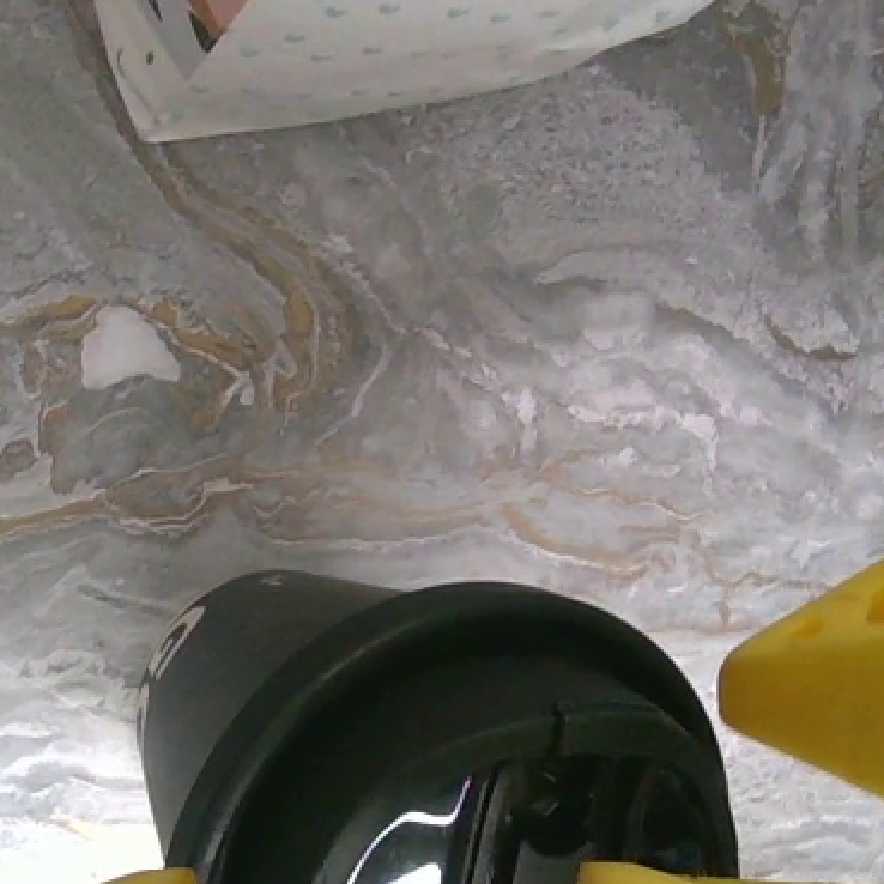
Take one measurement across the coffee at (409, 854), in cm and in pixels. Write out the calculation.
Actual size ≈ 7.9 cm
Endpoints: (164, 854), (736, 854)
Apparent size = 736 - 164 = 572 px
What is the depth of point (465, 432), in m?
0.245
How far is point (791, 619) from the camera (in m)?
0.148
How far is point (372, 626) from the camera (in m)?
0.122
